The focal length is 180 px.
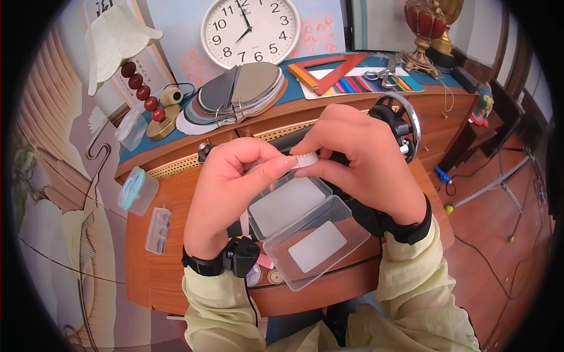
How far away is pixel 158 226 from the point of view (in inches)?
15.34

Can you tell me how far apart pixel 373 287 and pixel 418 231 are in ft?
0.67

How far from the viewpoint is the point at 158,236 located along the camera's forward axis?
376 millimetres

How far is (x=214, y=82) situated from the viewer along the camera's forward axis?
0.46 meters

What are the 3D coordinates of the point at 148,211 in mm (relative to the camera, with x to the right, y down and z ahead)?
(-443, 113, 441)

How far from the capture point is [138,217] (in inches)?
17.20

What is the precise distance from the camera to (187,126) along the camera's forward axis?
436 millimetres

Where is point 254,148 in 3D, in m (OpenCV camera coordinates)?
(-0.030, -0.025, 0.165)

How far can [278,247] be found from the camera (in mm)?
347

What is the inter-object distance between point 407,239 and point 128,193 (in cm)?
65.3

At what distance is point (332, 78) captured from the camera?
17.03 inches

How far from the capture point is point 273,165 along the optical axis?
164 millimetres

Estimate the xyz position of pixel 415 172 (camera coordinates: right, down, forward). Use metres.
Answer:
(0.324, -0.007, 0.372)

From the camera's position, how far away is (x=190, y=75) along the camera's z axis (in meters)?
0.52
